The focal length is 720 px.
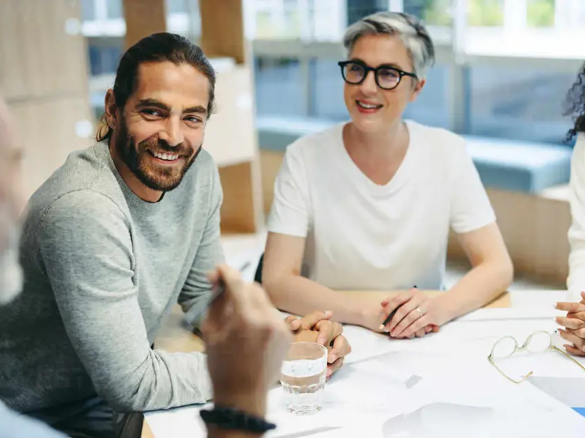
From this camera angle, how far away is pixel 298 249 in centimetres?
184

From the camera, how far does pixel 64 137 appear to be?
9.71 feet

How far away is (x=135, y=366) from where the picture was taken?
117 centimetres

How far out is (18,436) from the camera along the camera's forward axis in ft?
2.30

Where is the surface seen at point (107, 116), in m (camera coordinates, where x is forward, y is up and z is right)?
(1.29, 0.18, -0.33)

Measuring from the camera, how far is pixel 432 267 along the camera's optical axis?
200 centimetres

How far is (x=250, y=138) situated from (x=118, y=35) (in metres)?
1.20

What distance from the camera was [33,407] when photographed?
128cm

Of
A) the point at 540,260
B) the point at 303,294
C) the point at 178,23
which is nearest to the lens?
the point at 303,294

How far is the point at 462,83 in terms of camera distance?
421cm

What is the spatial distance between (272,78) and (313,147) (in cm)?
360

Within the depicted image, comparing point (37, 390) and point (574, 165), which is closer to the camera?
point (37, 390)

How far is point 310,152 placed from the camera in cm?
195

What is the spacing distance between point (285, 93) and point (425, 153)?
3.55 m

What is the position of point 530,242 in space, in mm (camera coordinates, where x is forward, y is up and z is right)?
(3478, -115, 1142)

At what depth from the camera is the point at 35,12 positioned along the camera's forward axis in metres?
2.79

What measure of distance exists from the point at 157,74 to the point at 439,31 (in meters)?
3.14

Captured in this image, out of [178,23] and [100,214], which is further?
[178,23]

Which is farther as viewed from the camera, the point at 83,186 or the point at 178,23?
the point at 178,23

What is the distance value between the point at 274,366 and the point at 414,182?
120cm

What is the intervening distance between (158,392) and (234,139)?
223 cm

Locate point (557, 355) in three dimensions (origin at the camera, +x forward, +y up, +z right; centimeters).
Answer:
(137, -26, 50)

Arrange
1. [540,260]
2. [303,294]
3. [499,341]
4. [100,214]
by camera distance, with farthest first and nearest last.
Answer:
1. [540,260]
2. [303,294]
3. [499,341]
4. [100,214]
